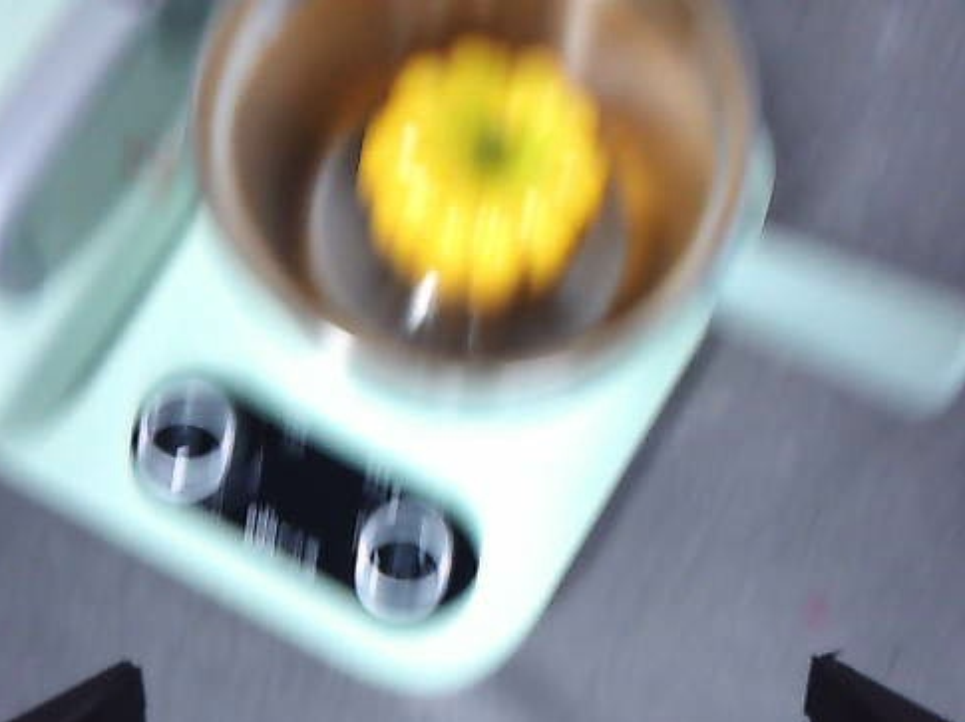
How far does the yellow pumpkin @ (482, 172) sit from the steamer @ (729, 241)?

82 mm

Determine whether the yellow pumpkin is narrower than 30 mm. (yes/no)

no

From where this photo was taken, how far away is the yellow pumpkin?

281 mm

